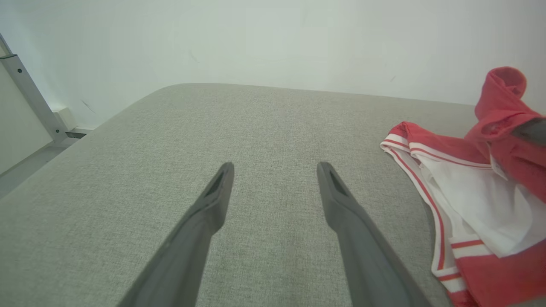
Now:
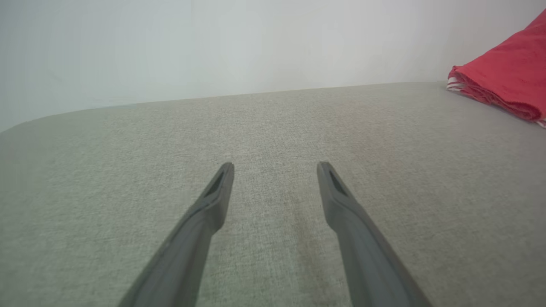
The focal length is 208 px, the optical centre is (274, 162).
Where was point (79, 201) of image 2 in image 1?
[248, 129]
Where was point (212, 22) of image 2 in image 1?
[317, 33]
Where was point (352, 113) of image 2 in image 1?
[421, 117]
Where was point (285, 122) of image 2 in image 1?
[369, 113]
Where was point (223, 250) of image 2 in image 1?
[334, 165]
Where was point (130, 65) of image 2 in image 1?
[248, 56]
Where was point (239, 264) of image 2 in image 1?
[343, 172]
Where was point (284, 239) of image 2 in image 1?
[367, 168]
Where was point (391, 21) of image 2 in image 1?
[474, 49]
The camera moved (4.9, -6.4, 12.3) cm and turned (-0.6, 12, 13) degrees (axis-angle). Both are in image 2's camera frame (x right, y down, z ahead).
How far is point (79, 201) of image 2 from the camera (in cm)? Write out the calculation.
In image 1: (248, 129)
Lens distortion: too large to triangulate
Estimated depth ≈ 15.6 cm
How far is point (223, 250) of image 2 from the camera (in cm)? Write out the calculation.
In image 1: (334, 165)
Lens distortion: small
With the camera's turn undone = (334, 165) rotated by (0.6, -12, -13) degrees = (288, 155)
Disparity in y = 155 − 250 = -95 px
Pixels from centre = 155 − 162 = -7 px
Depth = (focal length × move down − pixels from centre × move ahead) ÷ disparity = (208 × (-6.4) − (-7) × 12.3) ÷ (-95) = (-1331.2 − (-86.1)) ÷ (-95) = -1245.1 ÷ (-95) = 13.1 cm
